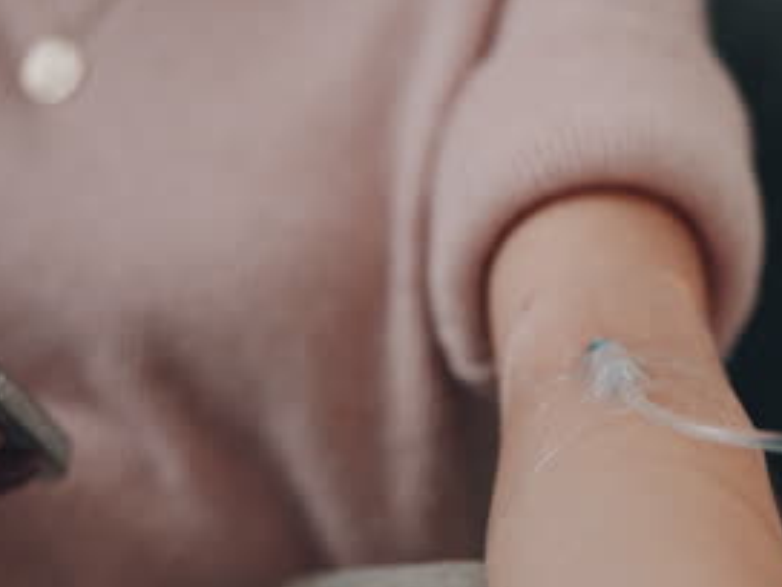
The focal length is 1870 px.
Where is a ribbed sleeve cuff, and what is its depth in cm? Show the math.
Pixel: (590, 151)
Edge pixels: (432, 217), (743, 122)
Size in pixels = √((743 - 432)² + (217 - 122)²) = 325 px
Actual size ≈ 13.5 cm
Depth = focal length · actual size / size in pixels = 1870 · 13.5 / 325 = 77.7 cm
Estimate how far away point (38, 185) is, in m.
0.882
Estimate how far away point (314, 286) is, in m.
0.870
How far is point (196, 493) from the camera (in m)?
0.857
